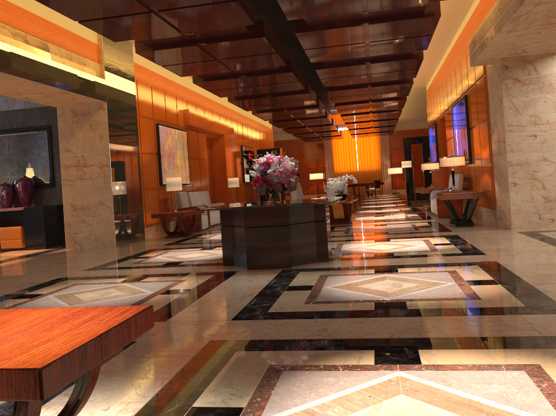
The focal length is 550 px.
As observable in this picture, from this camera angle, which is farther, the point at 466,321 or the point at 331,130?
the point at 331,130

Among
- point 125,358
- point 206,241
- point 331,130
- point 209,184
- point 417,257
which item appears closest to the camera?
point 125,358

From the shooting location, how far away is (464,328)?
3.44 m

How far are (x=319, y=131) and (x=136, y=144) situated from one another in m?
15.2

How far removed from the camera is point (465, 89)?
38.3 feet

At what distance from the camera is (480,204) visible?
1096cm

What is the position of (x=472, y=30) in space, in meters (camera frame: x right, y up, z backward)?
(3.77, 3.45, -10.57)

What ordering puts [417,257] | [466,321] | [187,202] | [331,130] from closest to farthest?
1. [466,321]
2. [417,257]
3. [187,202]
4. [331,130]

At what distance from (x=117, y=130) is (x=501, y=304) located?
8382 millimetres

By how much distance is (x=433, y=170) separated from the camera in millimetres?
19302

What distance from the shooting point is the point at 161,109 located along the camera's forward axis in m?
13.0

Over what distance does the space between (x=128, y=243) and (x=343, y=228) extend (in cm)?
430

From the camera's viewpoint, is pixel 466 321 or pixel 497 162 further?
pixel 497 162

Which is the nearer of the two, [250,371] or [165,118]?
[250,371]

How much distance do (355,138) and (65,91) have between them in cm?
2595

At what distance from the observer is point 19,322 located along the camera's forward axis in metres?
1.96

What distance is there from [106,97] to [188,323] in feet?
23.9

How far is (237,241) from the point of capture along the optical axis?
22.1ft

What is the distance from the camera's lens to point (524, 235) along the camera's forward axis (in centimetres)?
794

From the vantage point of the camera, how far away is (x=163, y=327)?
13.0ft

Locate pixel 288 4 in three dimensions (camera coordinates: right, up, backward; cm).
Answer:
(14, 263, -694)

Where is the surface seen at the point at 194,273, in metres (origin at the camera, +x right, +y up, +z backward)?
(-0.97, -0.76, -6.40)

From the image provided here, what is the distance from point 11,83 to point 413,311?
6.86 m
